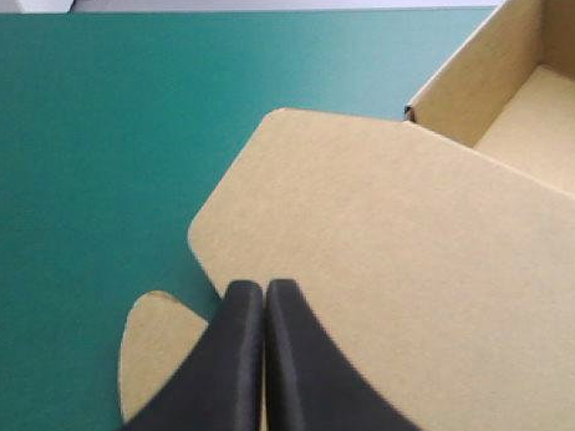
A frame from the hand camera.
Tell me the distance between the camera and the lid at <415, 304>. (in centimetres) 34.8 cm
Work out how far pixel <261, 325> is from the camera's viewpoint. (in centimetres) 10.4 cm
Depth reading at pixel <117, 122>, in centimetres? 59.9 cm
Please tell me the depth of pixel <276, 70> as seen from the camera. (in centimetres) 61.7 cm
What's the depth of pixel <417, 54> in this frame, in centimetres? 60.5 cm
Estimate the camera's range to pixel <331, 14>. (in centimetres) 65.7 cm
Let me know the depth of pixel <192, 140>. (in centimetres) 57.4 cm
